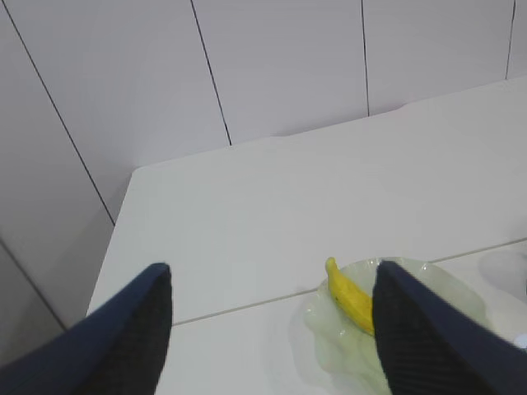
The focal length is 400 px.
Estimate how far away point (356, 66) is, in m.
1.073
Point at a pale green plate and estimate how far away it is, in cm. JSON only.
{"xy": [344, 349], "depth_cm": 53.0}
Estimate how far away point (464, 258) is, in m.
0.634
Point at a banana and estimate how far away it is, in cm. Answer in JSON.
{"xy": [352, 299], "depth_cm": 54.8}
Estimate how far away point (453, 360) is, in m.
0.073
